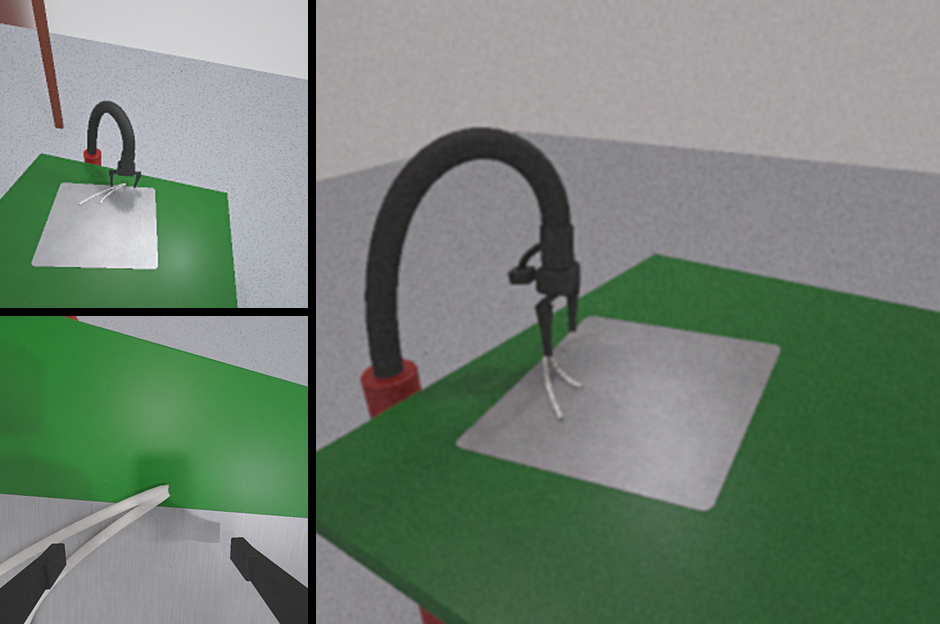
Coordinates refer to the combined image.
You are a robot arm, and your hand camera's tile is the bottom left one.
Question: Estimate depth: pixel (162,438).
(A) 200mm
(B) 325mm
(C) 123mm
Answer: C

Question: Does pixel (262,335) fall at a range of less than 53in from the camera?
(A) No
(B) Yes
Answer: B

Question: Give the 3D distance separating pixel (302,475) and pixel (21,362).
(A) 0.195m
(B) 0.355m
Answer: A

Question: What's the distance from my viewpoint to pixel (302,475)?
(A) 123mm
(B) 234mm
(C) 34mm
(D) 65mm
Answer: A

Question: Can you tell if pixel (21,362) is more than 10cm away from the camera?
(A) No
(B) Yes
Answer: B

